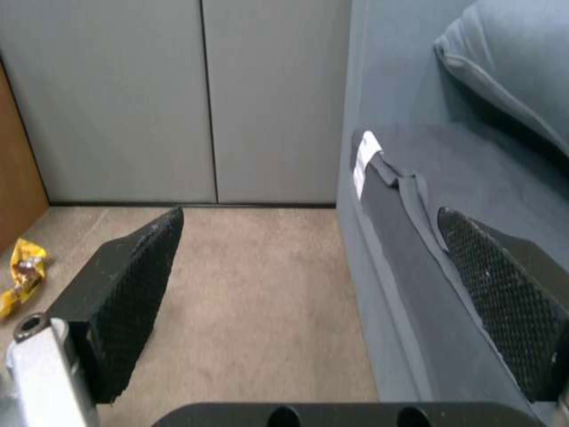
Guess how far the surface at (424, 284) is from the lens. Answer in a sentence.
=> Along the camera's viewing axis, the surface at (424, 284) is 31.0 centimeters out.
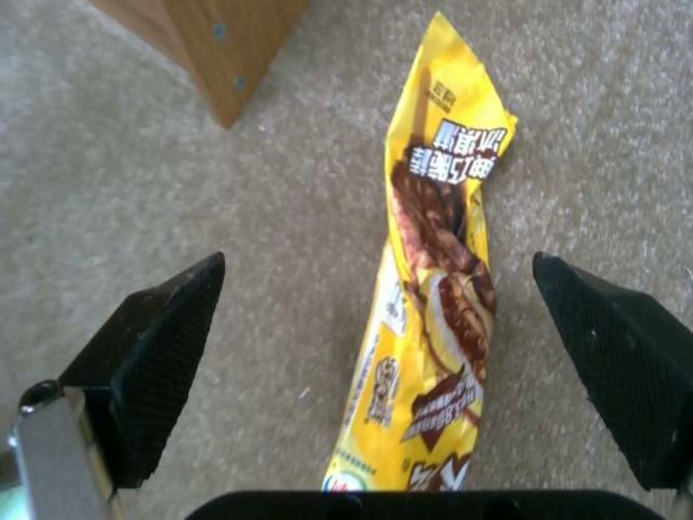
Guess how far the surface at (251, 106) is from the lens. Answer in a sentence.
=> Along the camera's viewing axis, the surface at (251, 106) is 22.9 centimeters out.
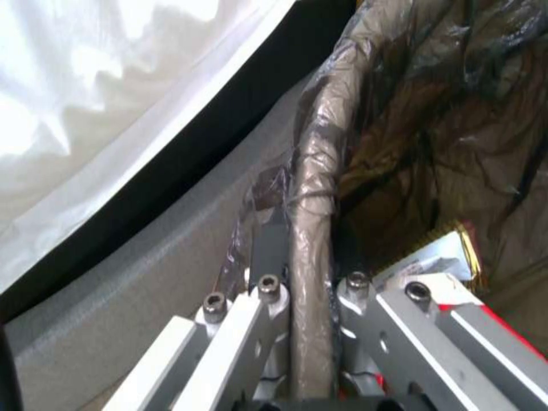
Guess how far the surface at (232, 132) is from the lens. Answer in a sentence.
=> Along the camera's viewing axis, the surface at (232, 132) is 47.3 centimeters out.
